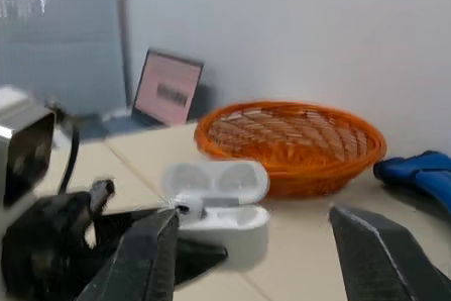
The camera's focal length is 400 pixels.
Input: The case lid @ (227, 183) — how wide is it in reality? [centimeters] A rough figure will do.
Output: 2 centimeters
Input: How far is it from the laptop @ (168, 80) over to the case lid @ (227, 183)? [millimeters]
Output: 1020 millimeters
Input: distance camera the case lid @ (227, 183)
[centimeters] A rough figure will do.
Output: 19 centimeters
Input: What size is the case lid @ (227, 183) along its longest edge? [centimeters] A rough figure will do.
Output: 5 centimeters
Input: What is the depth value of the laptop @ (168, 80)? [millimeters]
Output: 1157 millimeters
